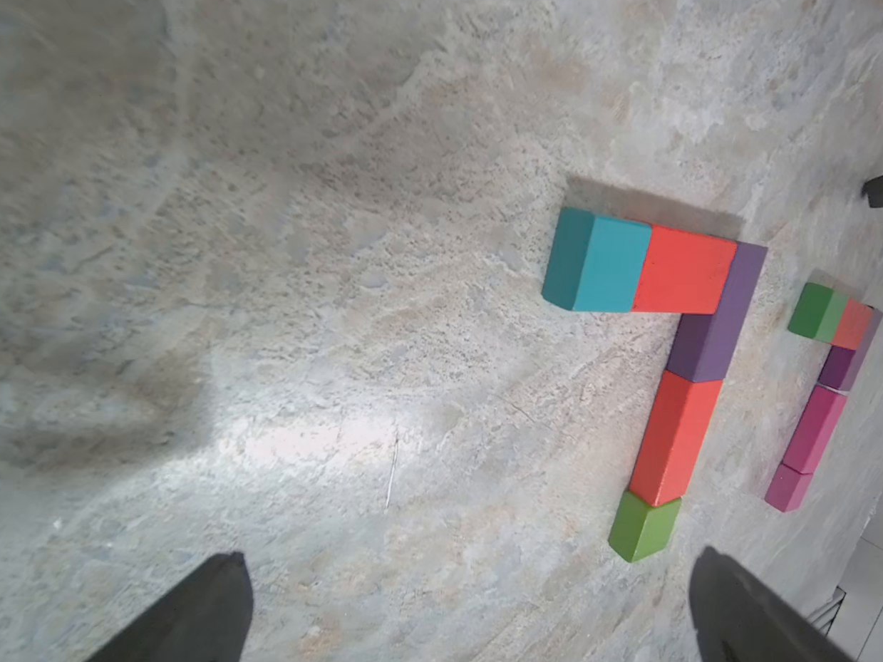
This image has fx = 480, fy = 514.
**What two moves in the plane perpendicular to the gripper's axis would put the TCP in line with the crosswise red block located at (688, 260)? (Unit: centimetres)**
8.0 centimetres to the right; 2.1 centimetres up

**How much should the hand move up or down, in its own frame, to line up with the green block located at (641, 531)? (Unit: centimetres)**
10.6 centimetres down

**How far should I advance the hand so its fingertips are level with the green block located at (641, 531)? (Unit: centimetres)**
around 9.5 centimetres

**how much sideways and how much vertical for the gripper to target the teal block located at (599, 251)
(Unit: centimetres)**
3.9 centimetres to the right; 3.4 centimetres up

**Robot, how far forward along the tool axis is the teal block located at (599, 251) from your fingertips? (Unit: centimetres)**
around 7.6 centimetres

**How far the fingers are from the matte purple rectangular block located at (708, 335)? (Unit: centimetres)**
around 15.3 centimetres

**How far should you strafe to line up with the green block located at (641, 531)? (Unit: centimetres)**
8.1 centimetres to the right

